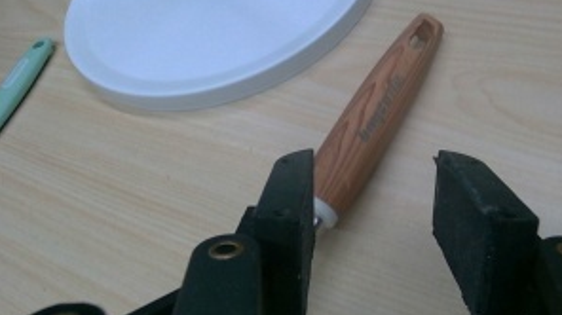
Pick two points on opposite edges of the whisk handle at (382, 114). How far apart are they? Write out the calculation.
Actual span ≈ 2.4 cm
Edges: (353, 95), (399, 126)
Span in the image = √((399 - 353)² + (126 - 95)²) = 55 px
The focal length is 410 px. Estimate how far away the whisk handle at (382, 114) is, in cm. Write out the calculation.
Distance = focal length × actual span / span in the image = 410 × 2.4 / 55 = 17.9 cm
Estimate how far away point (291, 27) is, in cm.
22.6
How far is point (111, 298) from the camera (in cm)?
17.4
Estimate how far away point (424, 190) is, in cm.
17.4
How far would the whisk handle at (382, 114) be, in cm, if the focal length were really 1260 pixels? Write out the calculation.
Distance = focal length × actual span / span in the image = 1260 × 2.4 / 55 = 55.0 cm
